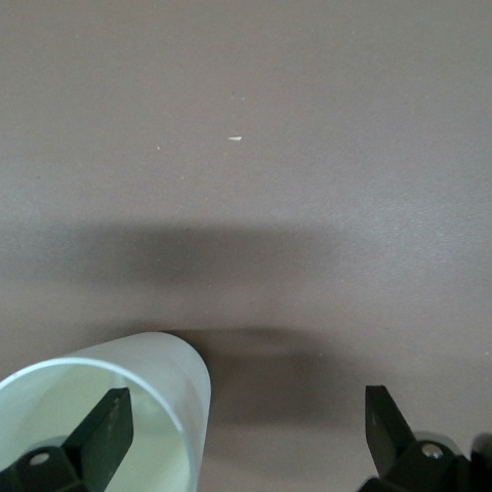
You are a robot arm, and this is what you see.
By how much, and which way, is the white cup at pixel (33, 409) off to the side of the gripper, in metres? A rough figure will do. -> left: 0.08 metres
